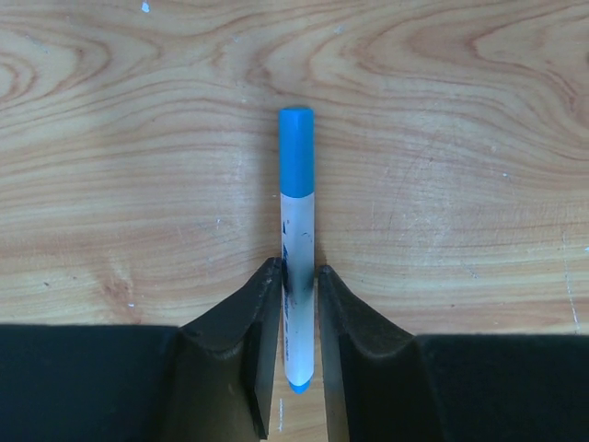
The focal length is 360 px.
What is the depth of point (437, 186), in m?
0.138
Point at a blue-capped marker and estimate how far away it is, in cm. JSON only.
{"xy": [295, 120], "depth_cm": 12.3}
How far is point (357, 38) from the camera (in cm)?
12.1
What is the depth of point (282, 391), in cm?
17.7
